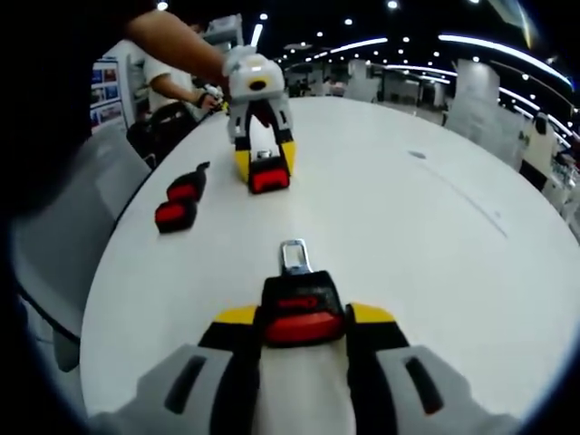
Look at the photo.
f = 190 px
Depth estimate for the spot at 159,300, please. About 13.0 centimeters.
I need to know which is nearer the camera, the spot at 229,266 or the spot at 419,290. The spot at 419,290.
How far back from the lens is the spot at 436,145? About 41.0 centimeters.
Depth reading at the spot at 426,234? About 17.0 centimeters.
Is the spot at 255,178 less than 40 centimeters out from the lens? Yes.
So how far away from us is the spot at 296,359 in this picture? About 9.9 centimeters.
